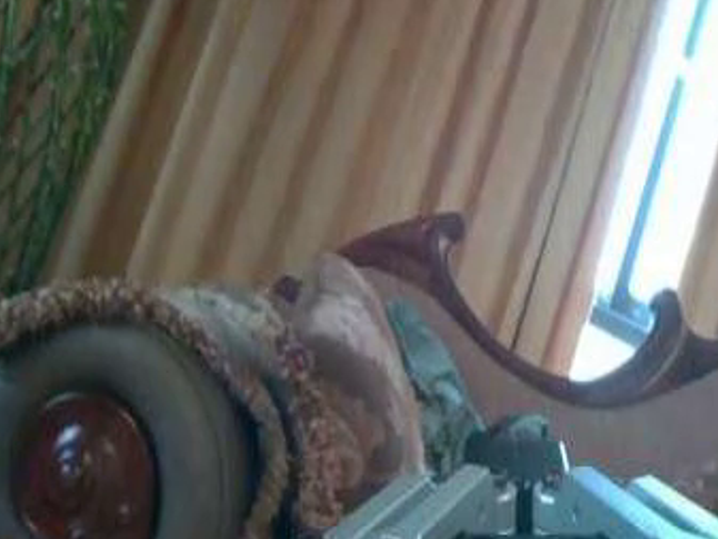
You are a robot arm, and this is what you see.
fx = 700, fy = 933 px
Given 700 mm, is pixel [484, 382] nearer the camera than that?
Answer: no
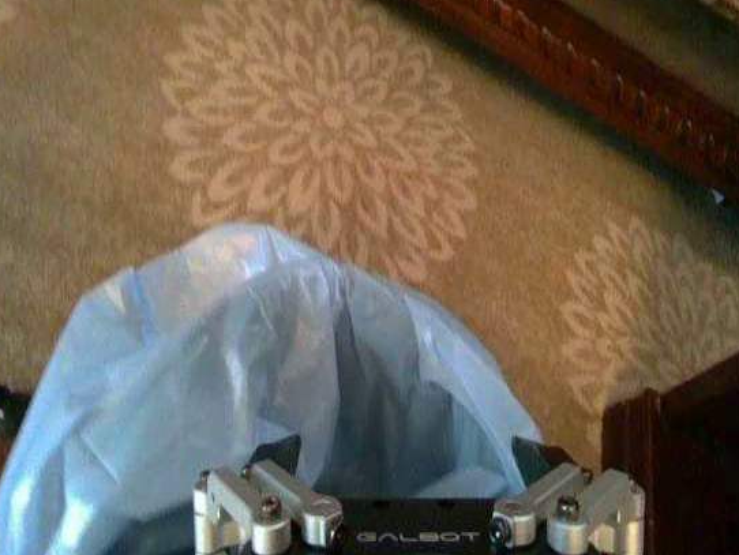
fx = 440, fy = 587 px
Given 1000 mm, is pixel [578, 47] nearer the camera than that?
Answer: yes
